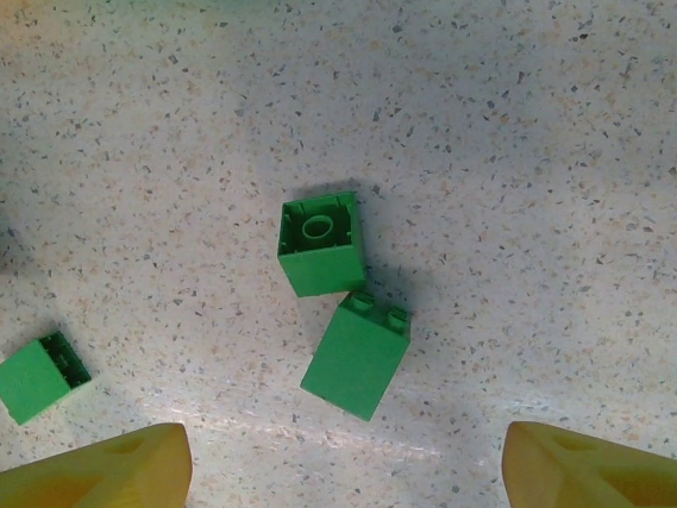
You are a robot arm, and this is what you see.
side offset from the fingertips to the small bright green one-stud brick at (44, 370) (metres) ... left: 0.15
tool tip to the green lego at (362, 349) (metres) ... 0.09
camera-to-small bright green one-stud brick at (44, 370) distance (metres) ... 0.23
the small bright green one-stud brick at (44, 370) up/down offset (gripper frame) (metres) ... down: 0.07
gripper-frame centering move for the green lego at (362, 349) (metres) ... right: 0.01; down: 0.04
